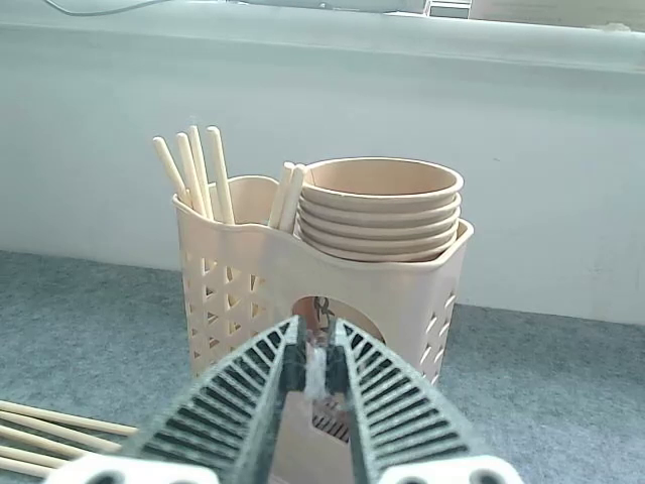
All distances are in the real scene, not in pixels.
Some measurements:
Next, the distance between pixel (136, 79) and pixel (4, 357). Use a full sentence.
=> The estimated distance from pixel (4, 357) to pixel (136, 79) is 278mm.
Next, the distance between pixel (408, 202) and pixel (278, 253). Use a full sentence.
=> The estimated distance from pixel (278, 253) to pixel (408, 202) is 66mm.
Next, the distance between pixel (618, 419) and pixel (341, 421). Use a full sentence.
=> The estimated distance from pixel (341, 421) to pixel (618, 419) is 237mm.
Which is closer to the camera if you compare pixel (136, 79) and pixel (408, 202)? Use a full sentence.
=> Comparing how far pixel (136, 79) and pixel (408, 202) are from the camera, the nearer is pixel (408, 202).
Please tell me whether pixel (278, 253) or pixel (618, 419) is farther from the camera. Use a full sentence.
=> Checking pixel (278, 253) against pixel (618, 419), the farther from the camera turns out to be pixel (618, 419).
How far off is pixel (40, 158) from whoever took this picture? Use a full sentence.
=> Looking through the camera, pixel (40, 158) is about 499mm away.
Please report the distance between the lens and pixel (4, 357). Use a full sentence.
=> The z-distance from the camera to pixel (4, 357) is 356mm.
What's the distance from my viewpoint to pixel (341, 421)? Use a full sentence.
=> Along the camera's viewing axis, pixel (341, 421) is 226mm out.
